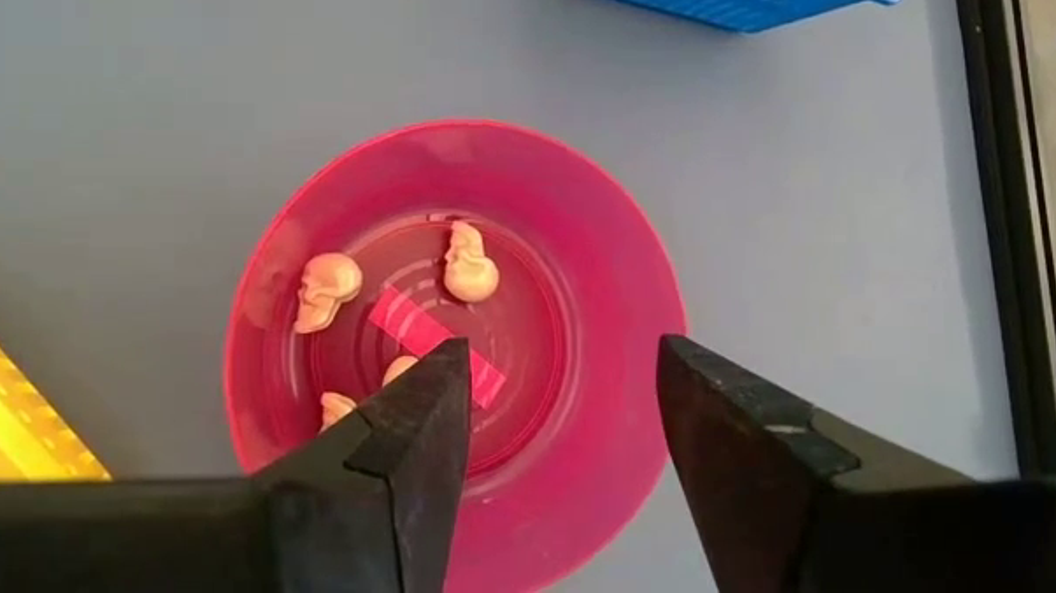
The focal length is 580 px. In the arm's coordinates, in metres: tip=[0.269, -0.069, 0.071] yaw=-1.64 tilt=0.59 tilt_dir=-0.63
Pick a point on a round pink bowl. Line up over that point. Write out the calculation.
Round pink bowl: at (567, 458)
Where the gripper would land: (463, 365)
Gap right in the picture ≈ 0.031 m
Gap up in the picture ≈ -0.029 m
Picture right, in the arm's axes = (cos(yaw), sin(yaw)) = (cos(-1.64), sin(-1.64)) = (-0.069, -0.998)
Picture up, in the arm's axes = (-sin(yaw), cos(yaw)) = (0.998, -0.069)
Move = gap right × picture right + gap up × picture up = 0.031 × (-0.069, -0.998) + (-0.029) × (0.998, -0.069) = (-0.031, -0.029) m
Goal = tip + move = (0.269, -0.069) + (-0.031, -0.029) = (0.238, -0.098) m
Distance to move = √((-0.031)² + (-0.029)²) = 0.042 m
Lined up before the move (within 0.02 m)? 0.042 ≥ 0.02, so no
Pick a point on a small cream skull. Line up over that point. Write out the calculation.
Small cream skull: at (328, 279)
Where the gripper would land: (463, 365)
Gap right in the picture ≈ -0.043 m
Gap up in the picture ≈ 0.024 m
Picture right, in the arm's axes = (cos(yaw), sin(yaw)) = (cos(-1.64), sin(-1.64)) = (-0.069, -0.998)
Picture up, in the arm's axes = (-sin(yaw), cos(yaw)) = (0.998, -0.069)
Move = gap right × picture right + gap up × picture up = -0.043 × (-0.069, -0.998) + 0.024 × (0.998, -0.069) = (0.027, 0.041) m
Goal = tip + move = (0.269, -0.069) + (0.027, 0.041) = (0.296, -0.028) m
Distance to move = √(0.027² + 0.041²) = 0.049 m
Lined up before the move (within 0.02 m)? 0.049 ≥ 0.02, so no
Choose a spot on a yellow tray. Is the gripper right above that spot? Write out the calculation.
Yellow tray: at (16, 444)
Where the gripper would land: (463, 365)
Gap right in the picture ≈ -0.093 m
Gap up in the picture ≈ -0.011 m
Picture right, in the arm's axes = (cos(yaw), sin(yaw)) = (cos(-1.64), sin(-1.64)) = (-0.069, -0.998)
Picture up, in the arm's axes = (-sin(yaw), cos(yaw)) = (0.998, -0.069)
Move = gap right × picture right + gap up × picture up = -0.093 × (-0.069, -0.998) + (-0.011) × (0.998, -0.069) = (-0.005, 0.094) m
Goal = tip + move = (0.269, -0.069) + (-0.005, 0.094) = (0.264, 0.025) m
Distance to move = √((-0.005)² + 0.094²) = 0.094 m
Lined up (within 0.02 m)? 0.094 ≥ 0.02, so no
